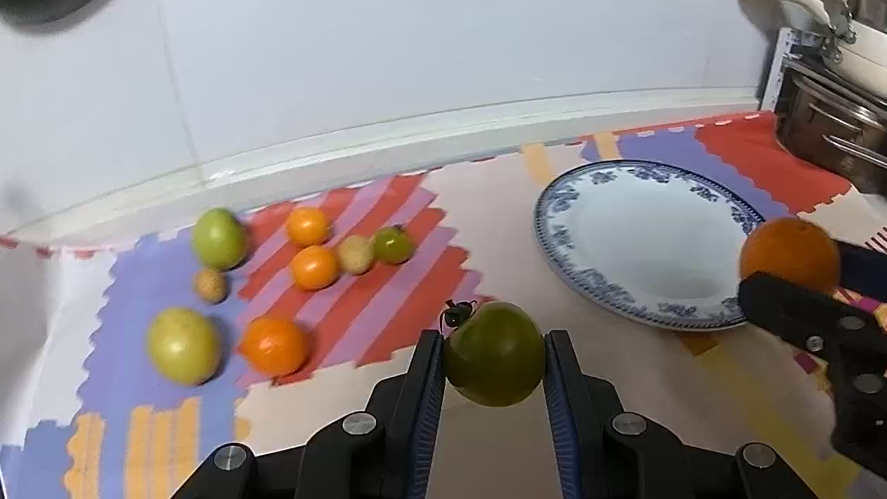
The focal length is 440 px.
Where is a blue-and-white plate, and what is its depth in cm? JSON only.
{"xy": [646, 238], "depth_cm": 34.2}
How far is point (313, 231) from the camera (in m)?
0.317
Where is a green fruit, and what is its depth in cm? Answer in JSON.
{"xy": [496, 356], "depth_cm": 10.2}
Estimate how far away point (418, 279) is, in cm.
30.4
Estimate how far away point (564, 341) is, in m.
0.109
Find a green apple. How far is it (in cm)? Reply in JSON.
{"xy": [220, 240], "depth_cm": 28.2}
